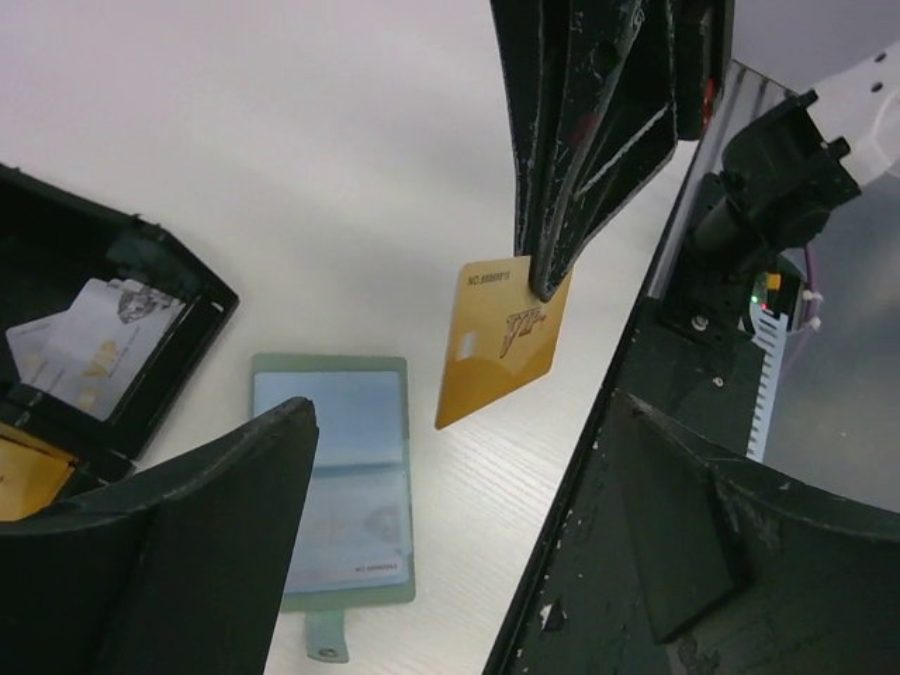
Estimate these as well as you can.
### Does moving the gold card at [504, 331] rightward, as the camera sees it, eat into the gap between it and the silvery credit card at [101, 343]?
No.

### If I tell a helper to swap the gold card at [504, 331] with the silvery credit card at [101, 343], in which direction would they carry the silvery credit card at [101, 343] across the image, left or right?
Right.

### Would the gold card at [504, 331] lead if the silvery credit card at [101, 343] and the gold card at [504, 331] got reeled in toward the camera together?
Yes.

